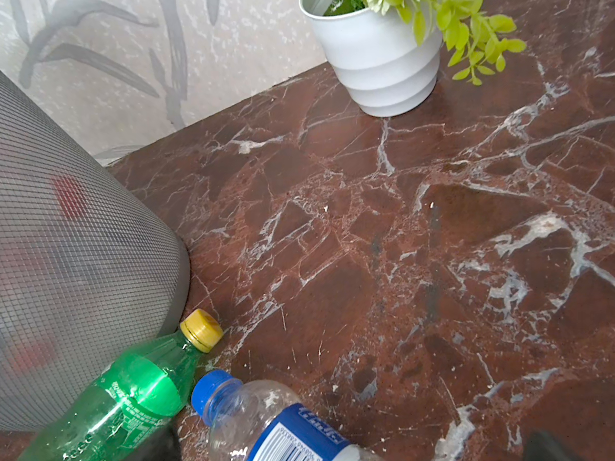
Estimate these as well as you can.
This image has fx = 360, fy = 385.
From the green bottle, the jaws are off to the right as seen in the photo.
The answer for where the green bottle is vertically in the image relative to the white ribbed flower pot at pixel [385, 68] is down.
From the camera's view, the hand is located, with respect to the blue cap at pixel [217, 379], on the right.
With respect to the green bottle, the white ribbed flower pot at pixel [385, 68] is positioned to the right in the frame.
In image terms, the vertical direction the white ribbed flower pot at pixel [385, 68] must move to reach the blue cap at pixel [217, 379] is down.
